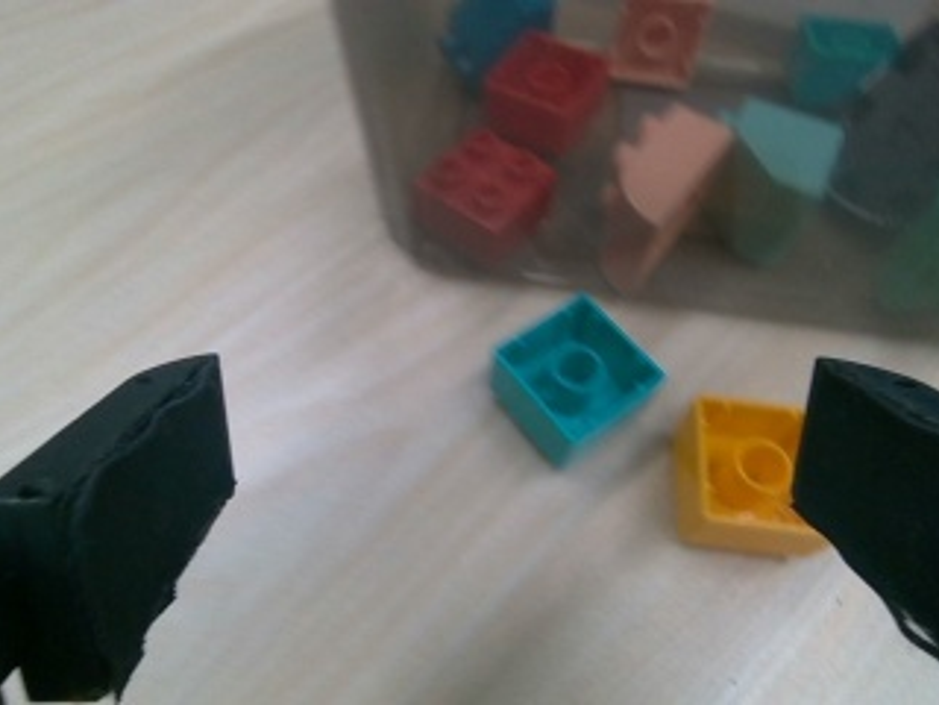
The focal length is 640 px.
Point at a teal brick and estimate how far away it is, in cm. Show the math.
Location: (576, 377)
Endpoints: (512, 421), (623, 335)
Size in pixels = √((623 − 512)² + (421 − 335)²) = 140 px
True size ≈ 3.7 cm
Distance = focal length × true size ÷ size in pixels = 640 × 3.7 ÷ 140 = 16.9 cm
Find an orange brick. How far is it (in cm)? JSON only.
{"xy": [746, 474], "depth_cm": 15.5}
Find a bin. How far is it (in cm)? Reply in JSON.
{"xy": [397, 177], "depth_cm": 17.0}
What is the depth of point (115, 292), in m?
0.199
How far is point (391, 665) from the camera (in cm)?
14.6
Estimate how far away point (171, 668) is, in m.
0.145
